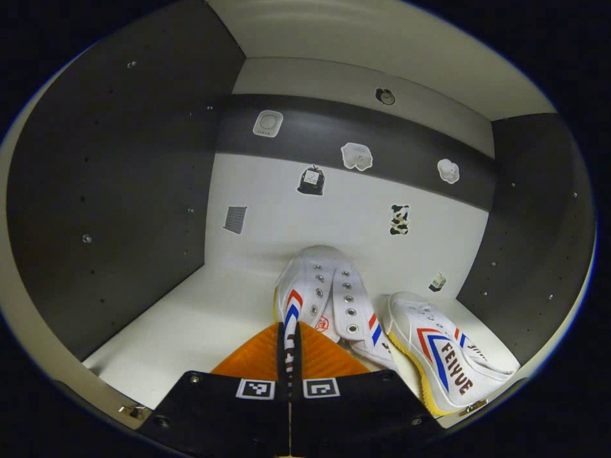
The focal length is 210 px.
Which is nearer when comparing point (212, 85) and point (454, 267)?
point (212, 85)

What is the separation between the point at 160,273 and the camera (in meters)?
0.18

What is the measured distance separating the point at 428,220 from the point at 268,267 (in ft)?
0.86

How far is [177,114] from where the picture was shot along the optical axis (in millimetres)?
145

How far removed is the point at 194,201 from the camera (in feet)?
0.78

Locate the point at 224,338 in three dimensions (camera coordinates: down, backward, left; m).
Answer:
(0.122, -0.164, 0.077)

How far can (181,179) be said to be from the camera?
19.6 cm

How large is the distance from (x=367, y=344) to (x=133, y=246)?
21.8 centimetres

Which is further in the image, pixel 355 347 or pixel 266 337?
pixel 355 347

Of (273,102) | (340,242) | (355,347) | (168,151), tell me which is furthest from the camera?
(340,242)

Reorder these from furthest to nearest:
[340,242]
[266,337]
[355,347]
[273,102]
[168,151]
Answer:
[340,242], [273,102], [168,151], [355,347], [266,337]

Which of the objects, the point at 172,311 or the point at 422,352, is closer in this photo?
the point at 422,352

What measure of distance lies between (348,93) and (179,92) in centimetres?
20.9

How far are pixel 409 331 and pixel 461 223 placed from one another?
0.22 meters

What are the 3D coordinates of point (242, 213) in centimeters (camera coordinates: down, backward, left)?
(-2.5, -28.2, 8.9)

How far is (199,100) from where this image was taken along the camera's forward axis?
0.17m

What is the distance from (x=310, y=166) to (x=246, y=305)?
0.22 metres

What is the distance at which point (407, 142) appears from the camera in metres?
0.24

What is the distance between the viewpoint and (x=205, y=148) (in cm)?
22.6

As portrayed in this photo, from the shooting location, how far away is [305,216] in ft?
0.93

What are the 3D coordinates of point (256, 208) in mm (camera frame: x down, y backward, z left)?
(-33, -280, 67)

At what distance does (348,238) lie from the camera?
295 mm

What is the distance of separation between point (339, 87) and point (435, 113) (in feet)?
0.50
